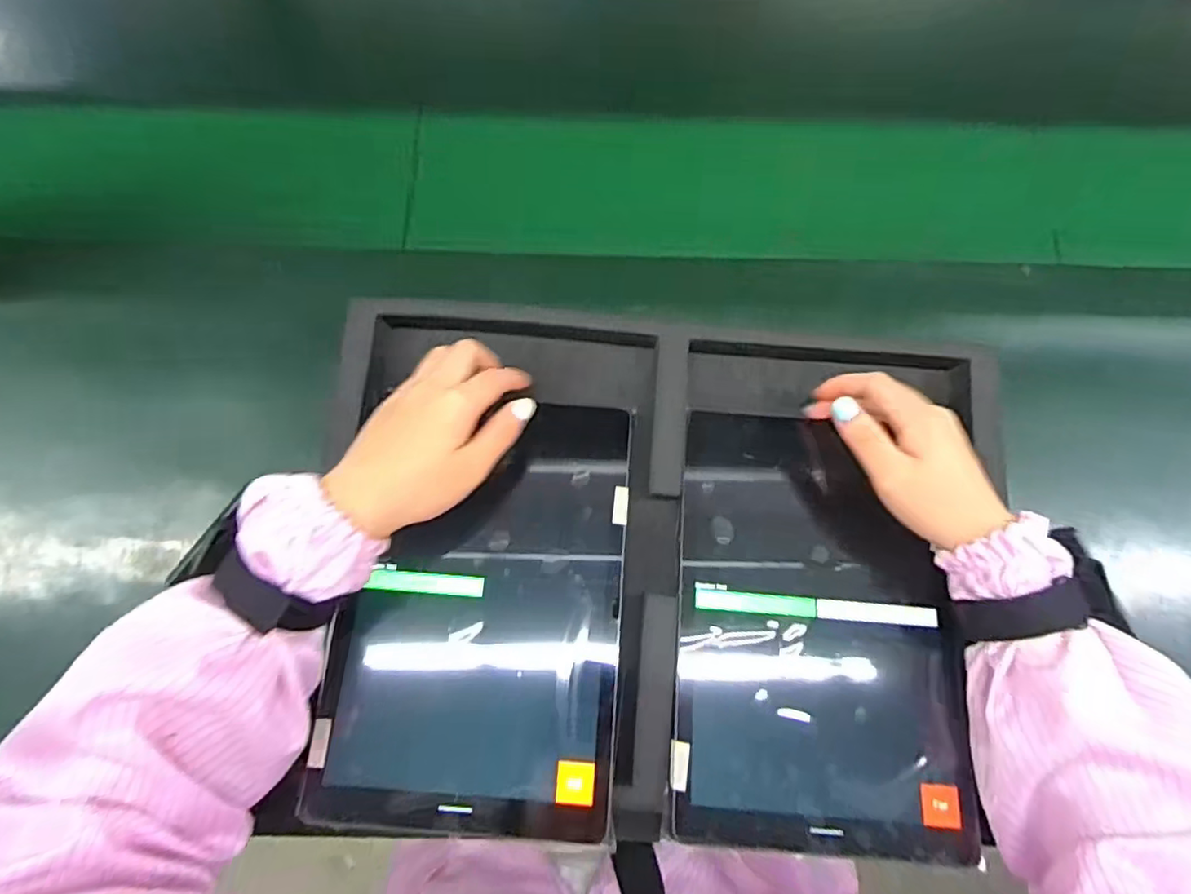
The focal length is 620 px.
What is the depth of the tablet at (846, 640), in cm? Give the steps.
Endpoints: (797, 419), (797, 852)
True size ≈ 26.2 cm
Apparent size = 852 - 419 = 433 px
Depth = focal length · true size / apparent size = 620 · 26.2 / 433 = 37.5 cm
